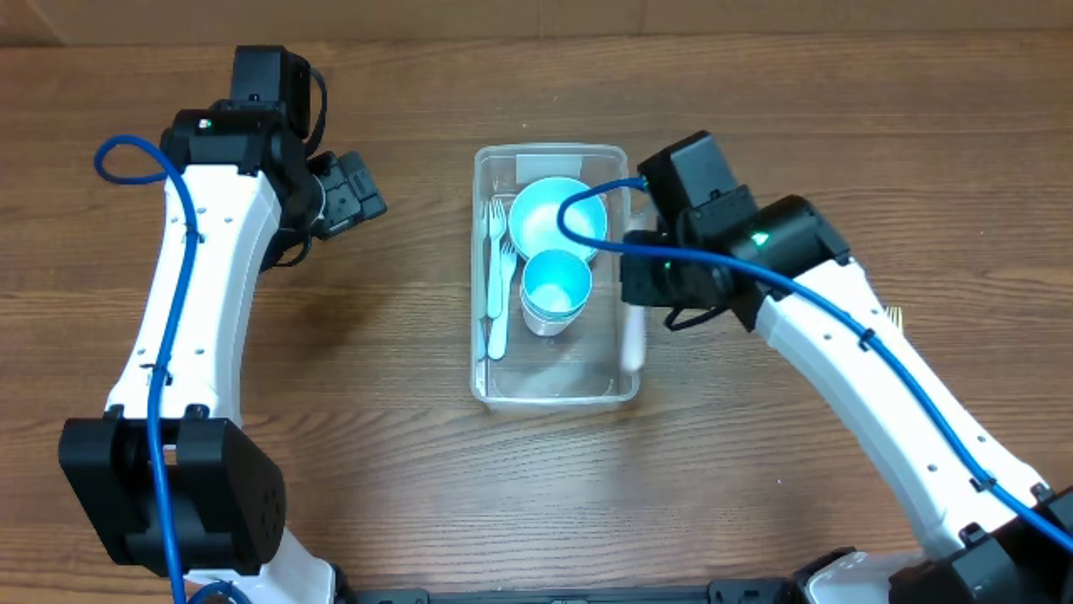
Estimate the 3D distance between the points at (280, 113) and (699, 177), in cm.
30.5
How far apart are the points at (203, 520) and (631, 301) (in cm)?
38.0
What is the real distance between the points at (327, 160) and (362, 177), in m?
0.037
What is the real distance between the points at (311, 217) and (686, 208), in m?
0.324
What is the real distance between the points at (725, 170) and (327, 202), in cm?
35.8
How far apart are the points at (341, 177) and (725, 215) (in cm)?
35.6
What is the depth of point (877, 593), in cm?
55.0
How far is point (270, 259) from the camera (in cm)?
69.9
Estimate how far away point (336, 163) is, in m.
0.710
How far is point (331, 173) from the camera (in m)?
0.709
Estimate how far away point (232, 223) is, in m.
0.490
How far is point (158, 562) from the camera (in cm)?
46.6
